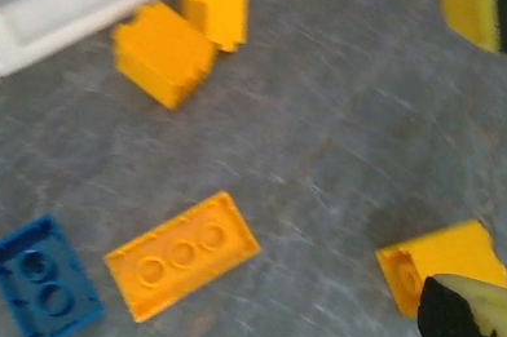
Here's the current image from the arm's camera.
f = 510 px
The z-distance from the camera to the oblong yellow brick at <181, 255> is 23 cm.
